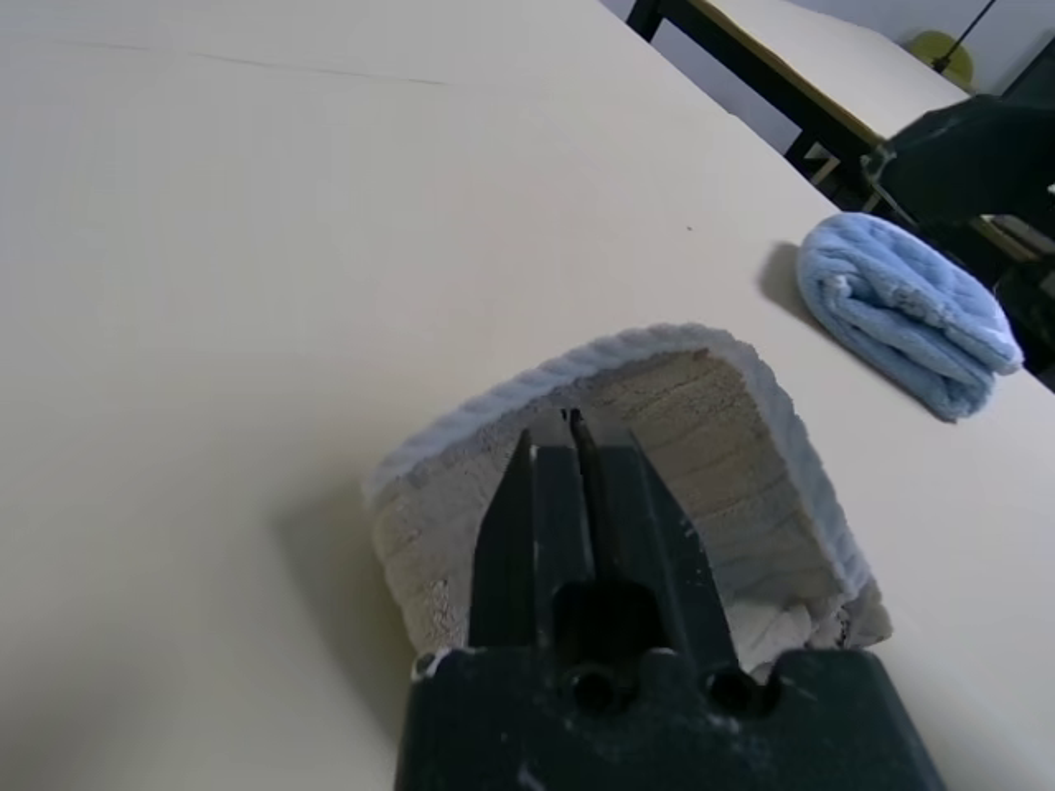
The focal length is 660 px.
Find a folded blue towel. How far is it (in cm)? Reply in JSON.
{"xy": [909, 310], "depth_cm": 43.2}
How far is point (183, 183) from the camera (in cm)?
28.7
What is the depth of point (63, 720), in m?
0.154
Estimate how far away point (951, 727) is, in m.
0.261
